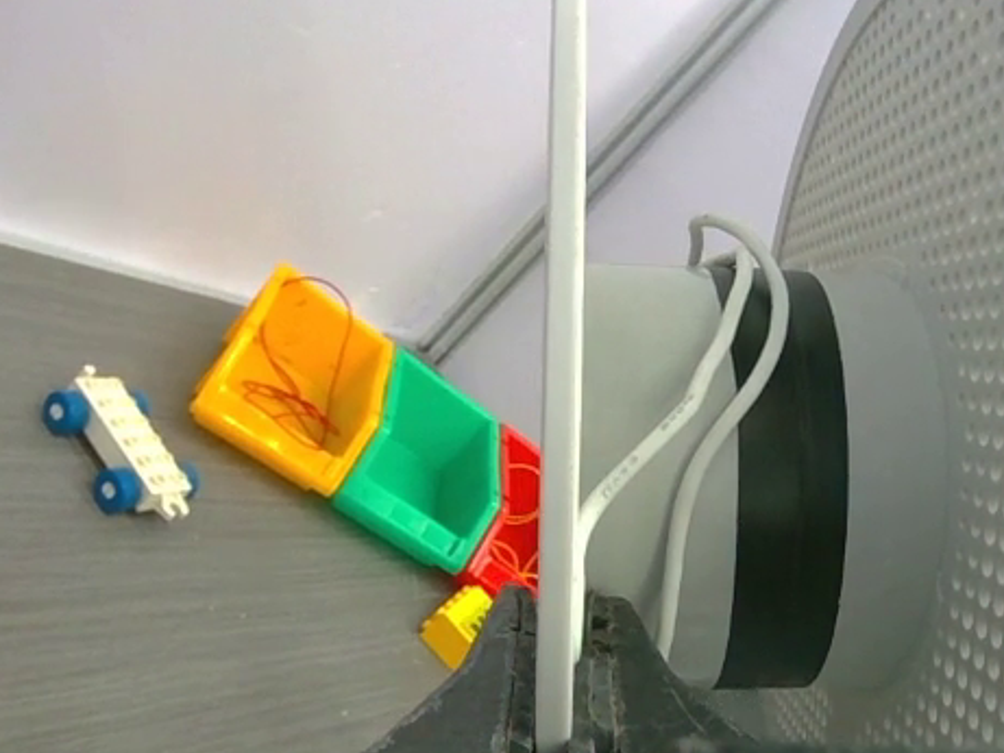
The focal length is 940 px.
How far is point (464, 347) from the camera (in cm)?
110.7
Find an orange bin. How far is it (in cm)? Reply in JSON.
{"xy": [297, 384], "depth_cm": 81.3}
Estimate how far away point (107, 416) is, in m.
0.594
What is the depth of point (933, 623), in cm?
15.0
